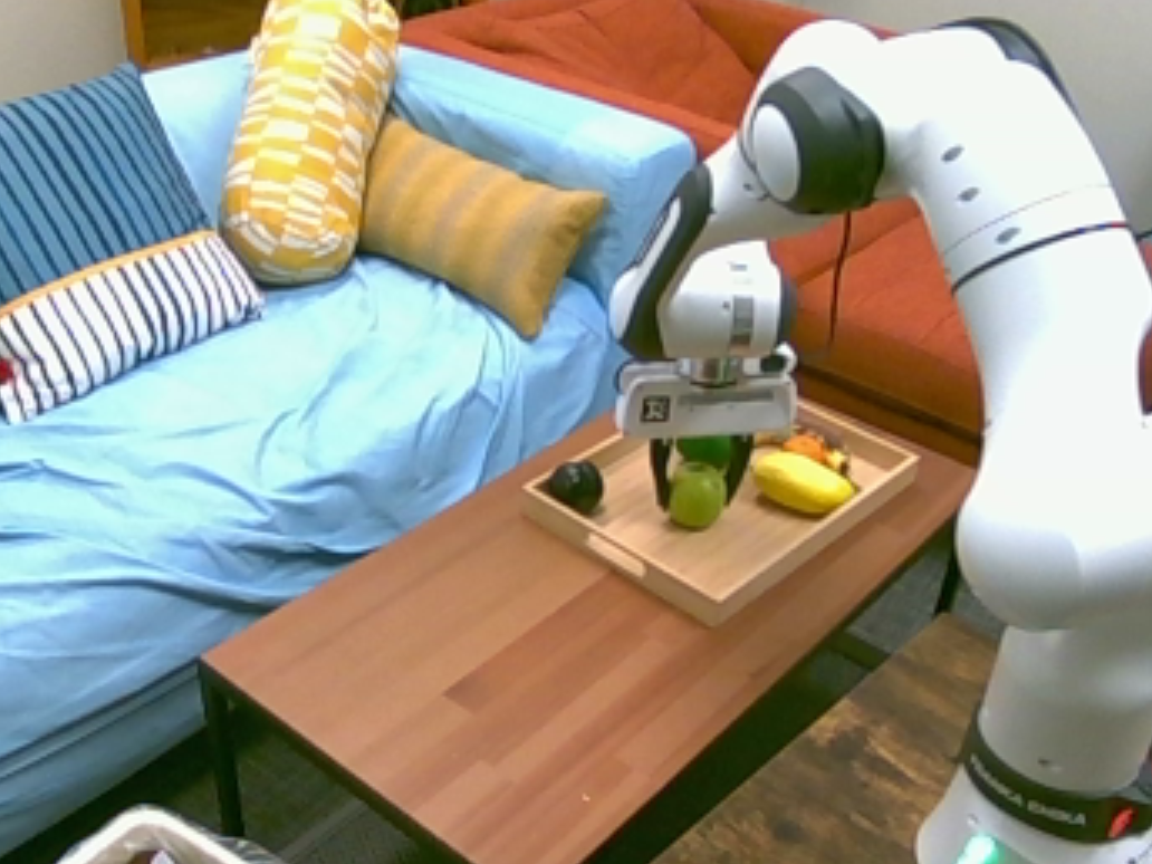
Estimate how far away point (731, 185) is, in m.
1.13
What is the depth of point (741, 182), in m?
1.12
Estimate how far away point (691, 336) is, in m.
1.29
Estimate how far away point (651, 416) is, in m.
1.46
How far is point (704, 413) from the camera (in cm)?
146.4
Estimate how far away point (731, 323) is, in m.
1.29
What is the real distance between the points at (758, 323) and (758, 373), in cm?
14.8
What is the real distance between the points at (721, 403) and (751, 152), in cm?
39.9
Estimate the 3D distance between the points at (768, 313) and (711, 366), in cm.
13.3
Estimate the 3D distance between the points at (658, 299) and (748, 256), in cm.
13.2
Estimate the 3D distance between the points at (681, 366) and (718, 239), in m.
0.28
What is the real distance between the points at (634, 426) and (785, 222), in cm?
37.9
